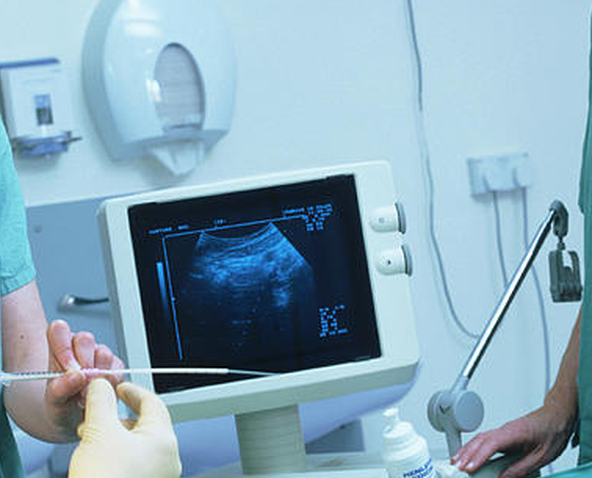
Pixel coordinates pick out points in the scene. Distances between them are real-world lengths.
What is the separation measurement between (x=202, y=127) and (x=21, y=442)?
2.91 ft

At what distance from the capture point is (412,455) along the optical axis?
162 centimetres

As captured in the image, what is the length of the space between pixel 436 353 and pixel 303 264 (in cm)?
150

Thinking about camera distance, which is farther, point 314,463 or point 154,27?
point 154,27

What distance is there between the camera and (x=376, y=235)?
185 centimetres

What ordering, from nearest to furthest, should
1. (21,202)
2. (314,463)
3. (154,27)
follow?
(21,202) < (314,463) < (154,27)

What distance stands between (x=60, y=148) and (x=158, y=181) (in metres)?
0.24

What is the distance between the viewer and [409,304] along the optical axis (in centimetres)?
187

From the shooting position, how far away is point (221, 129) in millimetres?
3004

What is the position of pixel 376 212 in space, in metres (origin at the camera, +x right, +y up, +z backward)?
(0.11, 0.04, -1.84)

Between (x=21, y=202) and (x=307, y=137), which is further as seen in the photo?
(x=307, y=137)

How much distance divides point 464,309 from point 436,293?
0.09 meters

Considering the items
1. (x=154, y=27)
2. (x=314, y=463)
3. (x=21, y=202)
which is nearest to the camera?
(x=21, y=202)

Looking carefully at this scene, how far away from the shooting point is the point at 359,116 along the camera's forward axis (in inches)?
128

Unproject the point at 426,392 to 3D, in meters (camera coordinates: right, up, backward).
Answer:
(0.31, -0.36, -3.28)

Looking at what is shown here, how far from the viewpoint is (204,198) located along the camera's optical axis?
5.97ft

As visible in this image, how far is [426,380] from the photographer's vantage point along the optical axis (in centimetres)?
328

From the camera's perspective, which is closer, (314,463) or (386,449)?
(386,449)

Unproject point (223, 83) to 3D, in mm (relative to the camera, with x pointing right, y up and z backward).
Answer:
(-159, 337, -2981)

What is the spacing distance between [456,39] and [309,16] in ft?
1.30

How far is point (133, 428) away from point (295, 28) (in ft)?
6.79

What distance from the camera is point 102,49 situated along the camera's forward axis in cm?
287

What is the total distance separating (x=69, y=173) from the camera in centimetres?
293
